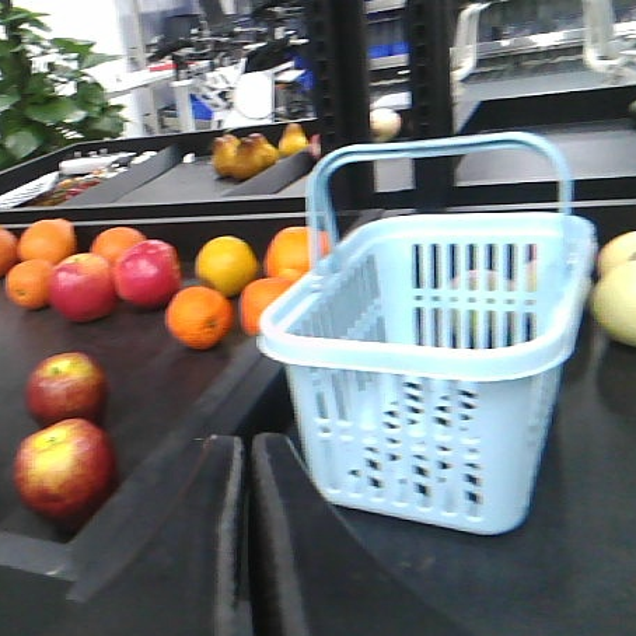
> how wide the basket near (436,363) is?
20.8 cm
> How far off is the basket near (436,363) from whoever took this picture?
40.5 cm
